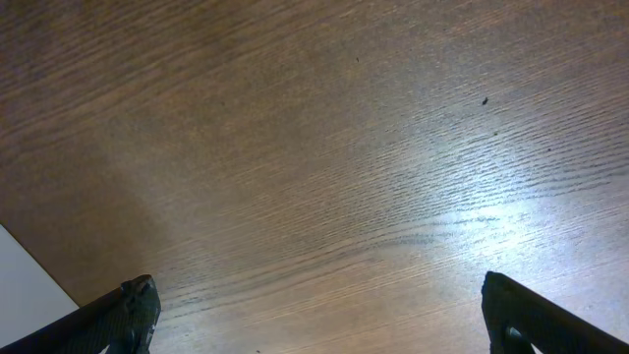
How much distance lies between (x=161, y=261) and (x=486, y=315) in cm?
22.7

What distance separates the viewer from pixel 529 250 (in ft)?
0.804

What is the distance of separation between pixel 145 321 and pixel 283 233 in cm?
14.9

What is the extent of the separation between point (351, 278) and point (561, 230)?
0.163 meters

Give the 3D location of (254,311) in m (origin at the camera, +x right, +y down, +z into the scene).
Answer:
(-0.049, 0.114, 0.268)

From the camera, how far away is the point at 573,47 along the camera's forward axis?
184 mm

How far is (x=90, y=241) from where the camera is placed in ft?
0.774

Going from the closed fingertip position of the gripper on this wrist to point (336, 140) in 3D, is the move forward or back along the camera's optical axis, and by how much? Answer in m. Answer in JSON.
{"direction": "forward", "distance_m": 0.111}

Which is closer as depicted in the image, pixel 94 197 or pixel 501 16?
pixel 501 16

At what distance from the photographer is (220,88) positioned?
0.191 meters

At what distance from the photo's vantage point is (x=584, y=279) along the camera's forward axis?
0.850 ft

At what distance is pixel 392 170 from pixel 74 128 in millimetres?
207

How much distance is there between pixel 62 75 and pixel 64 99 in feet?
0.049

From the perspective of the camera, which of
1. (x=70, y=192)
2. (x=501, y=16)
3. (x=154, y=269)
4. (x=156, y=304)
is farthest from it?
(x=154, y=269)

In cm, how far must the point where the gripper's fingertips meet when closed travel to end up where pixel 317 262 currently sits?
15.5

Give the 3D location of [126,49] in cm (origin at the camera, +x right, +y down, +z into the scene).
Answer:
(-10.6, -7.2, 18.1)

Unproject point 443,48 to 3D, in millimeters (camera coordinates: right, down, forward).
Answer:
(76, -74, 184)

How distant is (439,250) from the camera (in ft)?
0.800

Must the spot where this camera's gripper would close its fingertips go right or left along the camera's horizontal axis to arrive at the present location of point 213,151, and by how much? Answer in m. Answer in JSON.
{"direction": "left", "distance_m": 0.064}

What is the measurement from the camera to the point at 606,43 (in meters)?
0.184

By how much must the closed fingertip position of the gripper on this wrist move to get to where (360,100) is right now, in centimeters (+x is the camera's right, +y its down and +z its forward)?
(3.0, -8.1, 10.1)

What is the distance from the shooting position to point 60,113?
196 millimetres

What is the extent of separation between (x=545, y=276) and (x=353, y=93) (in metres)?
0.221

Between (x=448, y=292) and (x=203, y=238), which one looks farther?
(x=448, y=292)

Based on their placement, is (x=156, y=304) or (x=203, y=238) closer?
(x=156, y=304)

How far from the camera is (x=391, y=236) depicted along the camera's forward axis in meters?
0.238

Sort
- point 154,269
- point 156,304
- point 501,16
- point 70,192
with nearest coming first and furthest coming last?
point 156,304 → point 501,16 → point 70,192 → point 154,269
